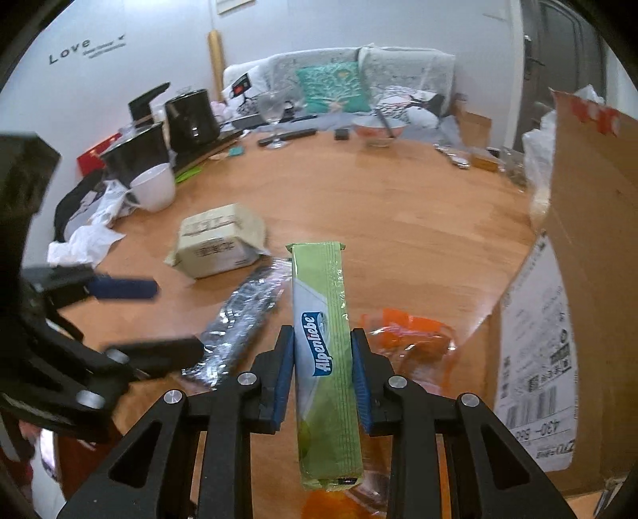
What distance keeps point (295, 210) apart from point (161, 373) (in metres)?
0.25

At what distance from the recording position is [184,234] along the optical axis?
0.22 m

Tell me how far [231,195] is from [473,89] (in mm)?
1690

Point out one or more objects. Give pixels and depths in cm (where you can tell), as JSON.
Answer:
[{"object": "open carton", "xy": [591, 224]}, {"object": "green stick", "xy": [323, 319], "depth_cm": 11.7}]

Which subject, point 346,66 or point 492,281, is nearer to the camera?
point 492,281

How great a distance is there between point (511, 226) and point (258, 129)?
126.6 centimetres

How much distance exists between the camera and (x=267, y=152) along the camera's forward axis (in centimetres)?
48.8

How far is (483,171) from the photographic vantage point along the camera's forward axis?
389 millimetres

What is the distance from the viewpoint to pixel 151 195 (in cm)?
32.5

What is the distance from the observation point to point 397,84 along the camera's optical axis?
113.8cm

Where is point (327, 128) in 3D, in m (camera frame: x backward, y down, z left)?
(-1.026, -0.683, -0.047)

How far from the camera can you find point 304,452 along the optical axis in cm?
8.6

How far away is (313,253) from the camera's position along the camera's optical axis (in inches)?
5.44

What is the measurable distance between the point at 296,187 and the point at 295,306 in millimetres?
271

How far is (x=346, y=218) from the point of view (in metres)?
0.29

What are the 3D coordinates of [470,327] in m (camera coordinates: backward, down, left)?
(-0.173, 0.046, -0.127)

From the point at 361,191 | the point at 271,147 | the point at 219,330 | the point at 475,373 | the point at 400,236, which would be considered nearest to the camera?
the point at 475,373
